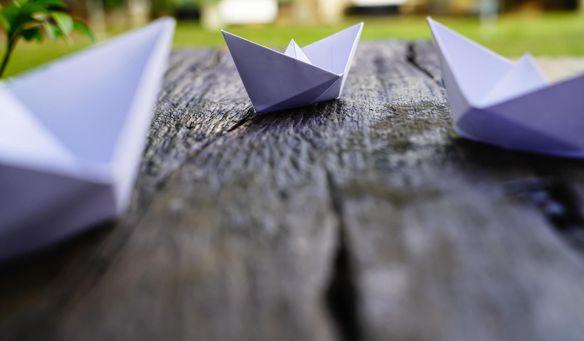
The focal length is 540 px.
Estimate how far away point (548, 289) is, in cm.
31.5
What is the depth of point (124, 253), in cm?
33.9
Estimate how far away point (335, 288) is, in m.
0.320
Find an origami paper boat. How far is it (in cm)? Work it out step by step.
Location: (295, 70)
Opposite edges: (241, 77), (352, 61)
Size in pixels = √((352 − 241)² + (77 − 61)²) = 112 px
Real size ≈ 10.5 cm
Depth = focal length × real size / size in pixels = 540 × 10.5 / 112 = 50.6 cm
